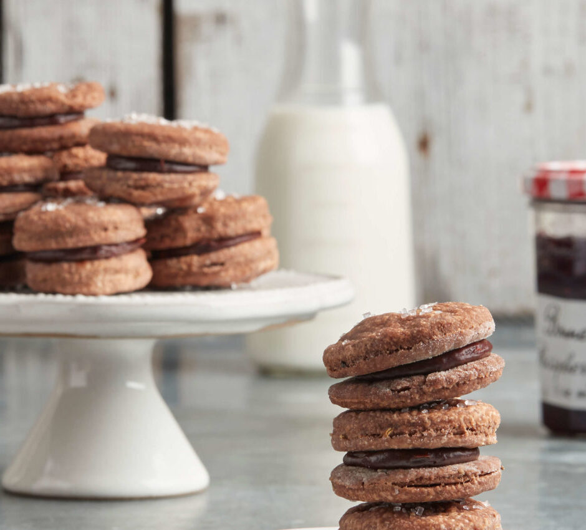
Q: How long is the white milk physically?
A: 14.5 centimeters
Q: Need to know the nearer one: the round cookie at (416, 386) or the white milk.
A: the round cookie
Q: Work out how far the chocolate filling at (434, 362) is from the camera's viewpoint.
A: 53.6 centimeters
Q: the white milk, width
A: 7.7 centimeters
Q: What's the biggest dimension of the chocolate filling at (434, 362)?
A: 4.5 centimeters
